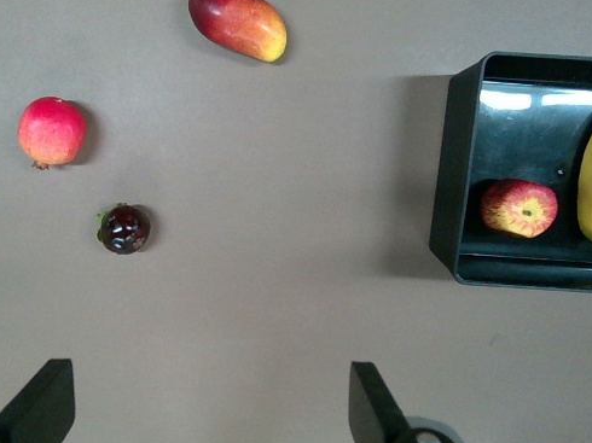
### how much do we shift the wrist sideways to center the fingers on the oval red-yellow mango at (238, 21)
Right: 0.007 m.

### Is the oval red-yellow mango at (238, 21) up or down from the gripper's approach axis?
Up.

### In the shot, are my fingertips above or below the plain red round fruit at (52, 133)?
Below.

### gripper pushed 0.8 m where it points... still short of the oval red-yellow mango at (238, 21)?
No.

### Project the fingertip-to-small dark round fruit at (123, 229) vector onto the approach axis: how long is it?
0.395 m.

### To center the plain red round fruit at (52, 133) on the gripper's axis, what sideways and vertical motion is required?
Left: 0.203 m, up: 0.116 m.

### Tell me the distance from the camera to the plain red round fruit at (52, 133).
0.528 m.

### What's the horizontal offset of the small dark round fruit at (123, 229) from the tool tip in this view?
Left: 0.129 m.

